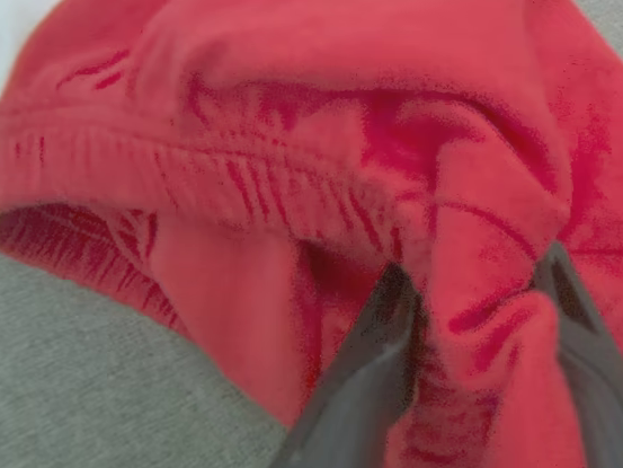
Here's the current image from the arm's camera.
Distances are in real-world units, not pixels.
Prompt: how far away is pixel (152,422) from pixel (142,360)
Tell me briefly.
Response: Straight line: 0.017m.

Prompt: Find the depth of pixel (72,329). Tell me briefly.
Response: About 0.165m from the camera.

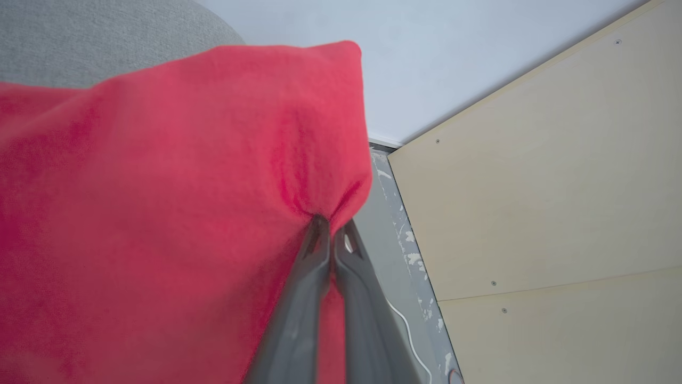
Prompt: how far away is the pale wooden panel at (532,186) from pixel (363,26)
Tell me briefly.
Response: Straight line: 0.580m.

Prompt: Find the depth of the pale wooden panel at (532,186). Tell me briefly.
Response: About 0.684m from the camera.

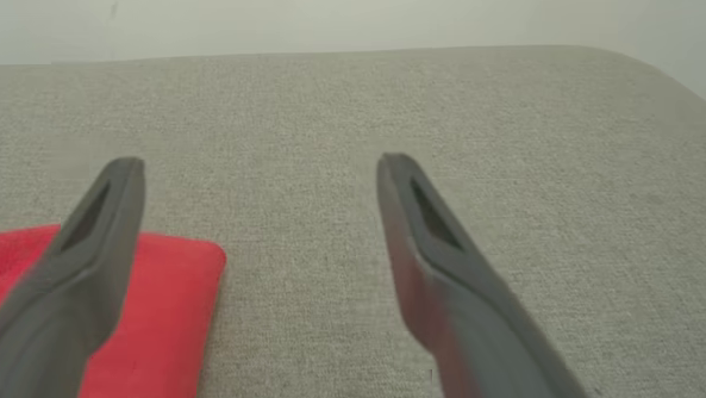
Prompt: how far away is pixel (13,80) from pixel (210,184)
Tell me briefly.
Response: Straight line: 0.224m.

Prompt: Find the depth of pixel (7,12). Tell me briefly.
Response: About 0.568m from the camera.

